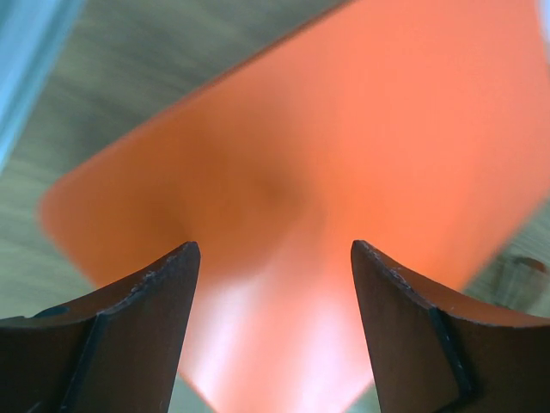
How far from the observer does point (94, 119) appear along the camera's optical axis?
0.680ft

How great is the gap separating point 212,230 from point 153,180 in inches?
1.41

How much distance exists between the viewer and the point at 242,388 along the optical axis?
182 mm

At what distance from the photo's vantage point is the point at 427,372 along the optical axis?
76 mm

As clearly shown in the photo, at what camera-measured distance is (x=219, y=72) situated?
22.9 centimetres

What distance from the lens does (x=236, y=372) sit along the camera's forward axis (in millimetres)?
180

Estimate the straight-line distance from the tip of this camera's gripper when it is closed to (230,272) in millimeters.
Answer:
34

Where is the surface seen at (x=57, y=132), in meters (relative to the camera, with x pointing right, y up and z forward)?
(-0.134, 0.046, 0.202)

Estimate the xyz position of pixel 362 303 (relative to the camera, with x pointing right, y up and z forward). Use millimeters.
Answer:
(34, -38, 135)

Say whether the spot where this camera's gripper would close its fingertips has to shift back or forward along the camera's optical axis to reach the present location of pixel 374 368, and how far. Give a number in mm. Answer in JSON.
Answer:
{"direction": "back", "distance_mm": 30}

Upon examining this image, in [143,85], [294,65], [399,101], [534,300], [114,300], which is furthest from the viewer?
[534,300]

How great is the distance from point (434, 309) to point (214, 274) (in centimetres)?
11.4

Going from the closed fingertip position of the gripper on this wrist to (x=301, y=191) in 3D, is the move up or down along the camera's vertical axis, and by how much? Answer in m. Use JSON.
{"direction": "up", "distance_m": 0.027}

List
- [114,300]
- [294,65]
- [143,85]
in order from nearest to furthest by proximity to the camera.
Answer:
[114,300]
[294,65]
[143,85]

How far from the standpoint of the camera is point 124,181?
149mm

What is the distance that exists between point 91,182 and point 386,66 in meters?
0.164

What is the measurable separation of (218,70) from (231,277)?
142 millimetres

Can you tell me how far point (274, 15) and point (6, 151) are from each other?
0.193 metres

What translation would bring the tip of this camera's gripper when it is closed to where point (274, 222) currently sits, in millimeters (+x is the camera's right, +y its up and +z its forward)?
(0, 11, 25)

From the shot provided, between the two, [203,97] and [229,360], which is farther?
[229,360]

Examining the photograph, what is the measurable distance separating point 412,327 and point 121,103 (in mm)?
208

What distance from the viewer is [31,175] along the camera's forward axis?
0.200m

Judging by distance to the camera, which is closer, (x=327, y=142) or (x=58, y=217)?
(x=58, y=217)

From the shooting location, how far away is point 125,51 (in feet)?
0.683

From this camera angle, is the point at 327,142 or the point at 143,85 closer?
the point at 327,142

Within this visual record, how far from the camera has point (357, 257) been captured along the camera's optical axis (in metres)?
0.143

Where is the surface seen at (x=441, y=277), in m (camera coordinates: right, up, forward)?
(0.112, -0.047, 0.228)
